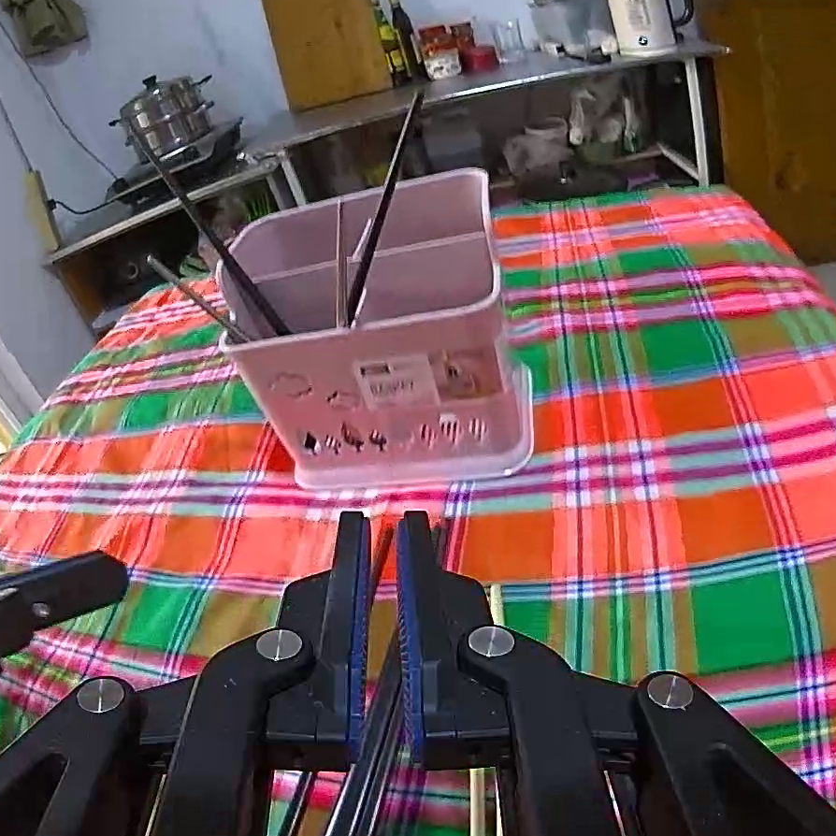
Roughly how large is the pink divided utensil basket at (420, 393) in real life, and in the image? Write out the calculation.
Actual span ≈ 17.1 cm
Edge pixels: (340, 197), (401, 483)
Apparent span = √((401 - 340)² + (483 - 197)²) = 292 px
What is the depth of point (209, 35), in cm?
146.6
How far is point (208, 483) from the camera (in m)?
0.379
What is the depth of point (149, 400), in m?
0.488
